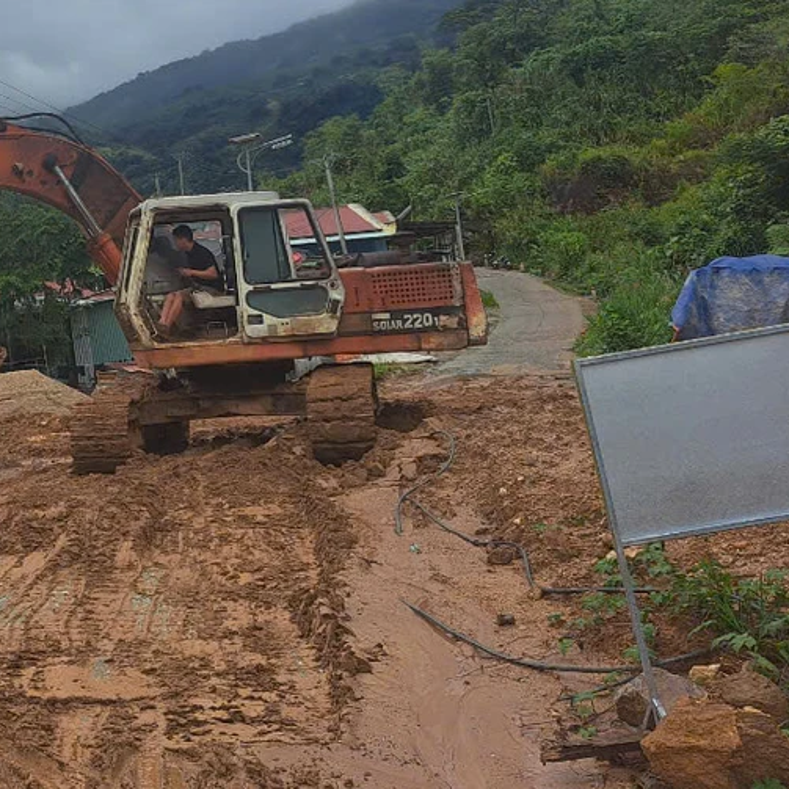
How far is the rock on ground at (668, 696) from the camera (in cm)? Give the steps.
Opposite edges: (618, 717), (692, 681)
Physical size ≈ 28.1 cm
Apparent size = √((692 - 618)² + (717 - 681)²) = 82 px
Focal length ≈ 1060 px
Distance = focal length × physical size / apparent size = 1060 × 28.1 / 82 = 363.2 cm
